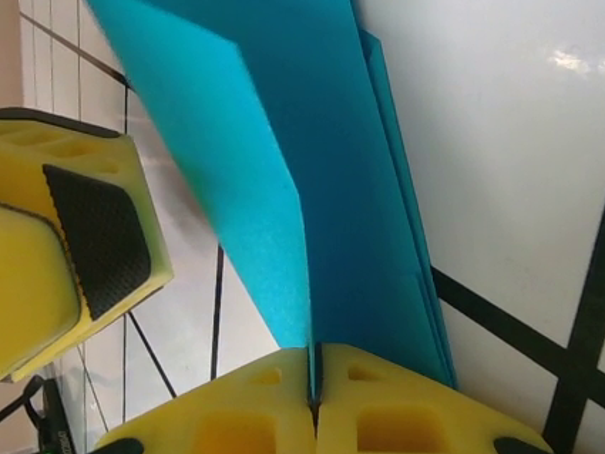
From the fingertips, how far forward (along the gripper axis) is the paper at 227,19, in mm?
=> Around 44 millimeters forward.
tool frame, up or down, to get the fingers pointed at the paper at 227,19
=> Move the gripper up.
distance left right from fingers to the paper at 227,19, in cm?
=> For the paper at 227,19: 1.7 centimeters left.
